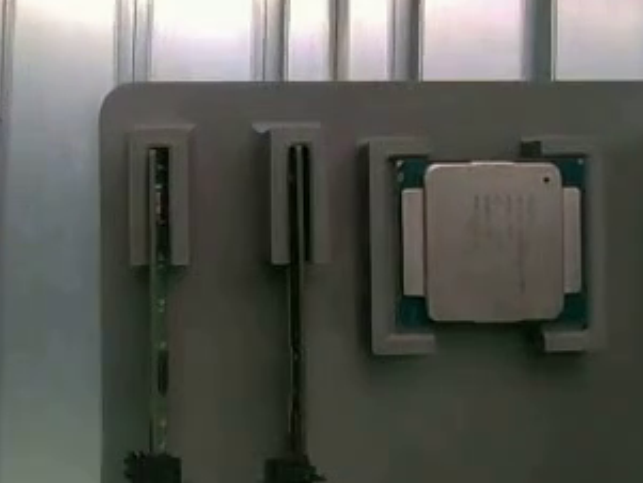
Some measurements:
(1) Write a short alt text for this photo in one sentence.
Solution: A computer processor and thin circuit boards sit in holders on a gray panel.
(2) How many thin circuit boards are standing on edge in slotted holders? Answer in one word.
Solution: Two
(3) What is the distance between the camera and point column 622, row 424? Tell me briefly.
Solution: 26.1 centimeters or so.
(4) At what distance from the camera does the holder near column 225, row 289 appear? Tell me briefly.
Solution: I'd say 23.6 centimeters.
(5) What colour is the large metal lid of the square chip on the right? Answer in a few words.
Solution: Silvery gray
